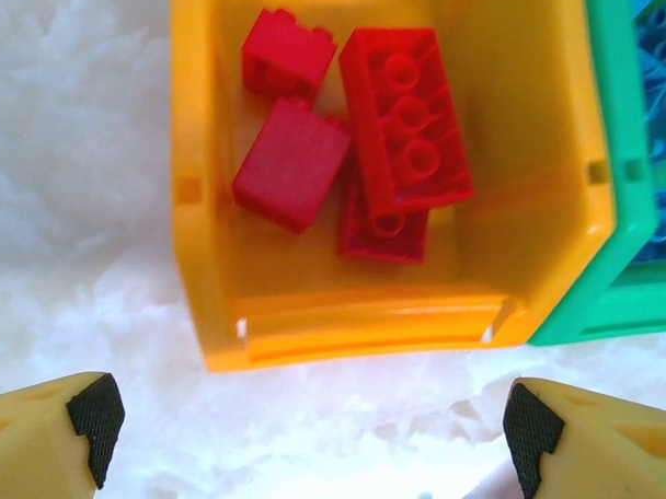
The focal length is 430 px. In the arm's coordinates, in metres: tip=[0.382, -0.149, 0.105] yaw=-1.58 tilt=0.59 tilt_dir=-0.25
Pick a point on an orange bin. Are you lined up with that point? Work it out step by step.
Orange bin: at (275, 299)
Going straight down, the gripper lands at: (285, 357)
Error right in the image ≈ -0.003 m
Error up in the image ≈ 0.020 m
Image right, in the arm's axes = (cos(yaw), sin(yaw)) = (cos(-1.58), sin(-1.58)) = (-0.009, -1.000)
Image up, in the arm's axes = (-sin(yaw), cos(yaw)) = (1.000, -0.009)
Move = error right × image right + error up × image up = -0.003 × (-0.009, -1.000) + 0.020 × (1.000, -0.009) = (0.020, 0.003) m
New position = tip + move = (0.382, -0.149) + (0.020, 0.003) = (0.402, -0.146) m
Length of the move = √(0.020² + 0.003²) = 0.02022 m
Lined up (within 0.02 m)? 0.02022 ≥ 0.02, so no
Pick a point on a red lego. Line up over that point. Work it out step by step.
Red lego: at (411, 154)
Going straight down, the gripper lands at: (285, 357)
Error right in the image ≈ 0.041 m
Error up in the image ≈ 0.069 m
Image right, in the arm's axes = (cos(yaw), sin(yaw)) = (cos(-1.58), sin(-1.58)) = (-0.009, -1.000)
Image up, in the arm's axes = (-sin(yaw), cos(yaw)) = (1.000, -0.009)
Move = error right × image right + error up × image up = 0.041 × (-0.009, -1.000) + 0.069 × (1.000, -0.009) = (0.069, -0.042) m
New position = tip + move = (0.382, -0.149) + (0.069, -0.042) = (0.451, -0.191) m
Length of the move = √(0.069² + (-0.042)²) = 0.081 m
Lined up before the move (within 0.02 m)? 0.081 ≥ 0.02, so no
